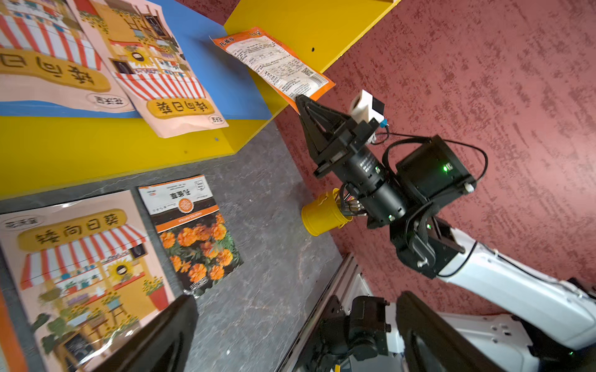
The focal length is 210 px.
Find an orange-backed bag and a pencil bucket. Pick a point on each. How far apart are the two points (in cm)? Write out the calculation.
Orange-backed bag: pixel (265, 55), depth ≈ 32.5 cm
Pencil bucket: pixel (323, 217), depth ≈ 56.5 cm
Difference in the image plane ≈ 29.9 cm
Depth difference = 56.5 - 32.5 = 24.0 cm
Total distance = √(difference in the image plane² + depth difference²) = √(29.9² + 24.0²) = 38.3 cm
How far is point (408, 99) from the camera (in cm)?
58.7
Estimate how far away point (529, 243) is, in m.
0.516
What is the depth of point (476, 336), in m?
0.323
